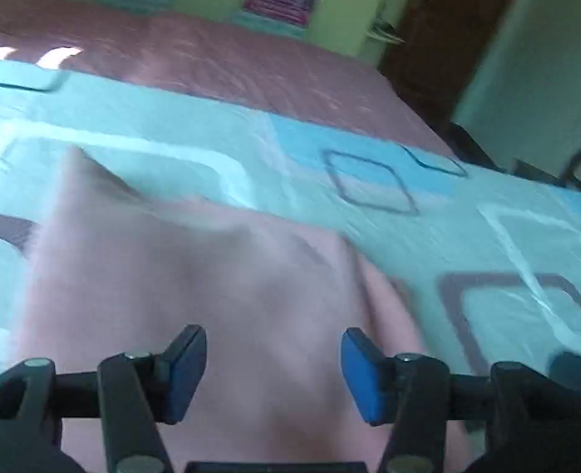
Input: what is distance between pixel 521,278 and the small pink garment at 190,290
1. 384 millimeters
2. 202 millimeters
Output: 1
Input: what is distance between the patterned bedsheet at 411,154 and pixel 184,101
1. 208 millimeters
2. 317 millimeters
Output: 2
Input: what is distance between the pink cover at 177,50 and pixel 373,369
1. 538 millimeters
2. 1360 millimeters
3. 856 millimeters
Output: 2
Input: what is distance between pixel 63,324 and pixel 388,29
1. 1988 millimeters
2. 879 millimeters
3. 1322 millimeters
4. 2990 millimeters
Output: 4
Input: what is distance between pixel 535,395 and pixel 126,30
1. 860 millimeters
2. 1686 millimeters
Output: 2
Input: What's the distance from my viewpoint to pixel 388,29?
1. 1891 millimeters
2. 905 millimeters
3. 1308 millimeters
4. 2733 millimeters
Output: 4
